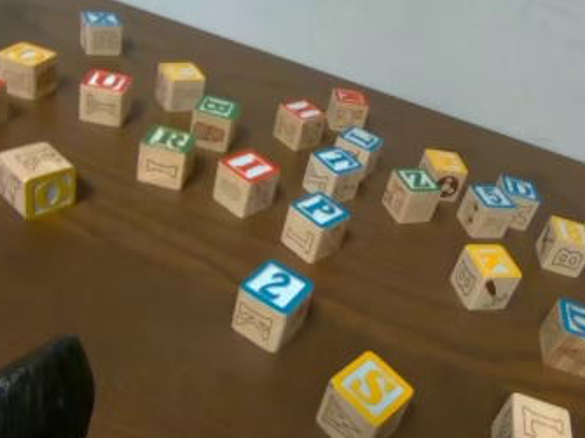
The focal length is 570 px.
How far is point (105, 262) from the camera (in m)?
0.32
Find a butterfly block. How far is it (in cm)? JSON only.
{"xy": [577, 341], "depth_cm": 33.2}
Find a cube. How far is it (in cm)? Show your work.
Position in the image: (34, 170)
Endpoints: (28, 145), (45, 213)
Apparent size = √((45 - 28)² + (213 - 145)²) = 70 px
Actual size ≈ 4.0 cm
Depth = focal length · actual size / apparent size = 570 · 4.0 / 70 = 32.6 cm
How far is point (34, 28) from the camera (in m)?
0.52
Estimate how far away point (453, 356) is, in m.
0.33
